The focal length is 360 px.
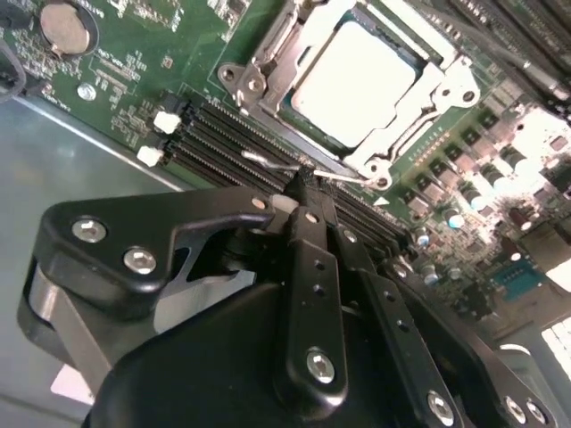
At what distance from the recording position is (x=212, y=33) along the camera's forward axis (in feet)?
0.494

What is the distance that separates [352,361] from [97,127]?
168mm

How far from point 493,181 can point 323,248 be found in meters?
0.118

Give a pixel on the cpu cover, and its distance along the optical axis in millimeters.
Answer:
(268,58), 149 millimeters

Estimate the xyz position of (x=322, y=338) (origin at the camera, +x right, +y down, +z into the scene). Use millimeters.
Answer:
(8, 25, 69)

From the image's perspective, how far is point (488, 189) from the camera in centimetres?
18.6

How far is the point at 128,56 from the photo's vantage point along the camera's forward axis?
0.518 ft

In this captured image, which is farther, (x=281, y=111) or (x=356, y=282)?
(x=281, y=111)

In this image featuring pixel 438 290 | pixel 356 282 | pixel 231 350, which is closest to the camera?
pixel 231 350

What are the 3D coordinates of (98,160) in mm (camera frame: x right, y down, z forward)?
(-93, -26, 176)

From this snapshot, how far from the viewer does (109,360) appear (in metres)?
0.061

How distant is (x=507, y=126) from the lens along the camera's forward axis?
0.523ft

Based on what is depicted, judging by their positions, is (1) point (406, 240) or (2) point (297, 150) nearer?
(2) point (297, 150)

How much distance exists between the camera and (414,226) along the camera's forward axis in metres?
0.202

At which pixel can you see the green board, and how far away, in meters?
(135,80), 0.164 meters

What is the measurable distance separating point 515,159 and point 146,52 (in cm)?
18.0

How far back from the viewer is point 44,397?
0.096m

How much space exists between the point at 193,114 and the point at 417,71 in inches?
3.92

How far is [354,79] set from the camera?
151 millimetres
